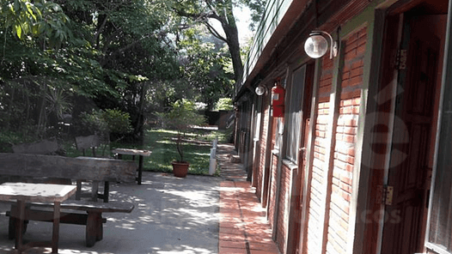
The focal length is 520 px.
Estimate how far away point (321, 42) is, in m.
3.953
